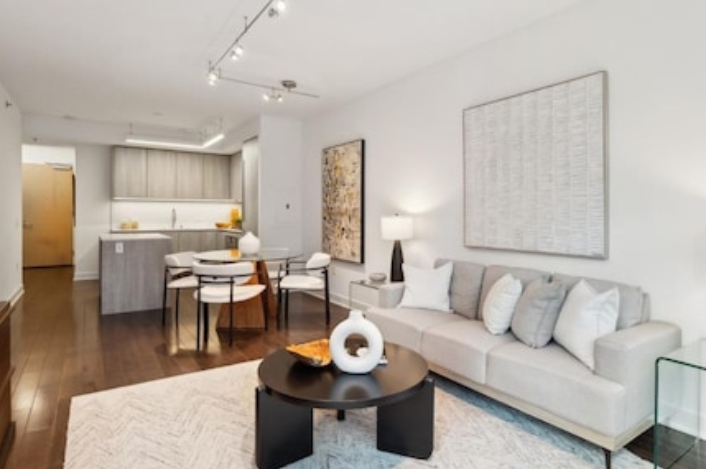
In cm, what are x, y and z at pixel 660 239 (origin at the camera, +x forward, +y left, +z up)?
(263, -187, -3)

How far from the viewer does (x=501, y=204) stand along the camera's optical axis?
141 inches

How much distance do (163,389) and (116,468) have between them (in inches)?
36.6

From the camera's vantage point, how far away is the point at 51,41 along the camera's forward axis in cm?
388

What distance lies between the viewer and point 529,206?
335cm

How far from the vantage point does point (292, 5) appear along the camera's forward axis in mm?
3098

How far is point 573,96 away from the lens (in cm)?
298

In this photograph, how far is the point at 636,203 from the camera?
2732mm

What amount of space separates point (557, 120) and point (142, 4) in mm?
3043

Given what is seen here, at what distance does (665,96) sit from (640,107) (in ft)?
0.48

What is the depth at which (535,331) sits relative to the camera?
8.98 feet

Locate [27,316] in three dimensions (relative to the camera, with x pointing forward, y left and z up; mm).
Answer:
(5376, 3691, -914)

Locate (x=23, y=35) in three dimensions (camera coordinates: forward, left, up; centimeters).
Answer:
(374, 271, 166)

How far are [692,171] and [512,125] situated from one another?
4.21ft

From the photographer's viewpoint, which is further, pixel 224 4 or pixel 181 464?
pixel 224 4

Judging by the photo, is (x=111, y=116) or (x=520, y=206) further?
(x=111, y=116)

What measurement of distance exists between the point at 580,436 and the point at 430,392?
2.82 feet

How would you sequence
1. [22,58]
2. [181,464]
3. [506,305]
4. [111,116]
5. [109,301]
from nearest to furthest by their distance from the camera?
[181,464]
[506,305]
[22,58]
[109,301]
[111,116]

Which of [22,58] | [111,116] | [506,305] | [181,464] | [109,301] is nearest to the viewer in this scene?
[181,464]

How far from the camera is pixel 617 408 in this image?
2.17 metres

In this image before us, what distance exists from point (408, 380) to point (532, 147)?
204 centimetres

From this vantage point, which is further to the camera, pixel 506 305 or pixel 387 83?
pixel 387 83

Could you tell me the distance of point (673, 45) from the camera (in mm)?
2484
